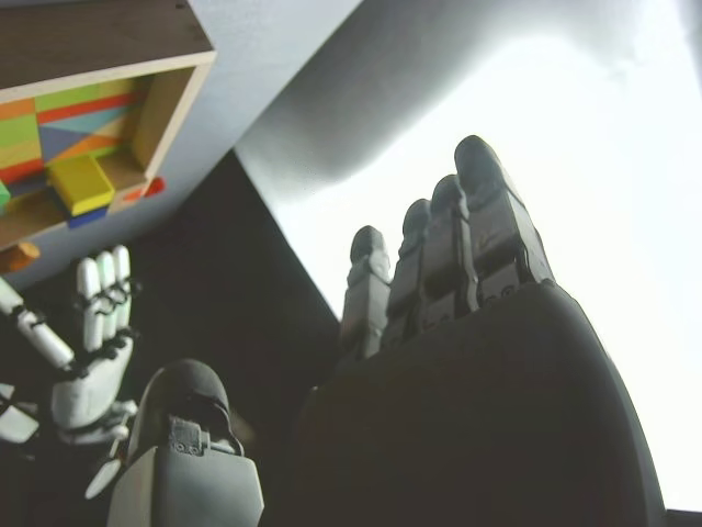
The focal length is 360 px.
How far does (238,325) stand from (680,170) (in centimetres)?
78.4

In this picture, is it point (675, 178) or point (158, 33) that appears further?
point (675, 178)

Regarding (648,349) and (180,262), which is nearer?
(648,349)

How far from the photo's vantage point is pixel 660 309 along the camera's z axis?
415mm

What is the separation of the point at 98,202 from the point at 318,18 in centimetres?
21.6

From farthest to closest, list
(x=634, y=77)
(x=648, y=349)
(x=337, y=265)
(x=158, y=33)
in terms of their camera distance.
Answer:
1. (x=337, y=265)
2. (x=648, y=349)
3. (x=634, y=77)
4. (x=158, y=33)

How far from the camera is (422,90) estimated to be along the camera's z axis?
0.424 metres

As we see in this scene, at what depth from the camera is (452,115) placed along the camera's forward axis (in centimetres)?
42.4

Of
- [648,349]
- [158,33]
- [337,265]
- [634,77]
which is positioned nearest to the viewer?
[158,33]

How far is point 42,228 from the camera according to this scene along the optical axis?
0.976 ft

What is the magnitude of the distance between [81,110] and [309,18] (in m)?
0.158

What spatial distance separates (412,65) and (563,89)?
16.5 centimetres

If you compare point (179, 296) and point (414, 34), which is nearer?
point (414, 34)

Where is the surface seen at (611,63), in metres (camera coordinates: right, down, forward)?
(0.209, -0.192, 0.315)

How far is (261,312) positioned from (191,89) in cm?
62.3

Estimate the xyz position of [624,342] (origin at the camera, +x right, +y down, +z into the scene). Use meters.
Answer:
(0.321, 0.079, 0.464)

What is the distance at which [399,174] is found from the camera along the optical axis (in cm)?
50.4

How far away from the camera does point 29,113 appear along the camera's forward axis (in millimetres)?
182

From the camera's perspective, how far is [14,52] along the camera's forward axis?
0.126 meters

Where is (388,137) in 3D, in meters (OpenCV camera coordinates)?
(0.018, -0.190, 0.481)

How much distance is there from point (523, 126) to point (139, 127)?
360 mm

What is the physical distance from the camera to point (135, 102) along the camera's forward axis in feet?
0.749

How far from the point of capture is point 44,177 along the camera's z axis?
0.851ft
